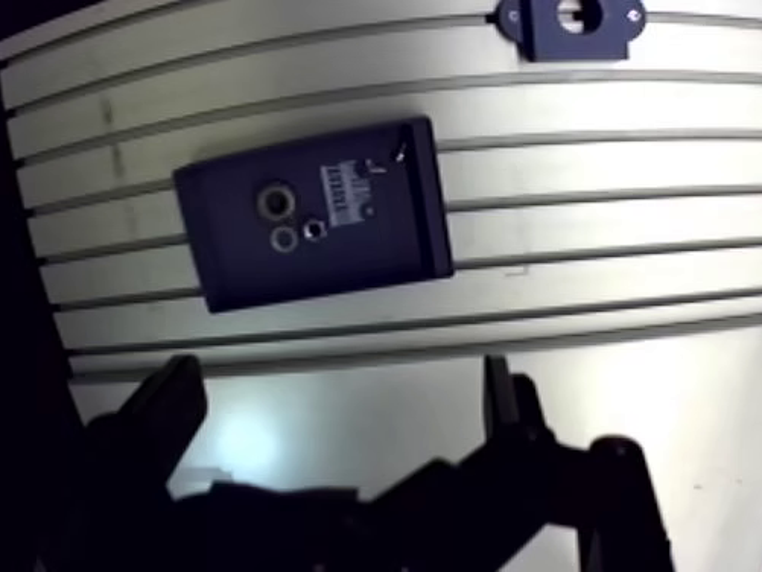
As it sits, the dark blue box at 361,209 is 3 centimetres tall.
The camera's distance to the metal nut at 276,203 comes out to 46 centimetres.
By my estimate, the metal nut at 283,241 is 47 centimetres from the camera.
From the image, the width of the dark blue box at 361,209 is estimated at 13 centimetres.
